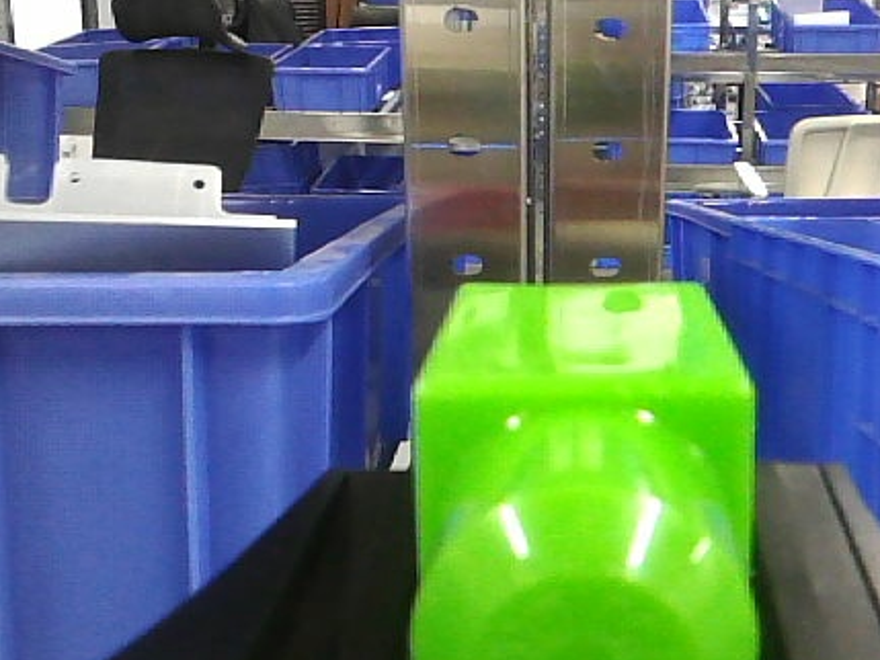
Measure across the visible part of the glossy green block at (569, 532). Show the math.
Real size: about 2.8 cm
Opposite edges: (419, 532), (749, 532)
Size in pixels = 749 - 419 = 330 px
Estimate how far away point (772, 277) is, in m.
0.62
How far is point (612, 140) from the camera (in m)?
0.41
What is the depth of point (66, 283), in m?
0.33
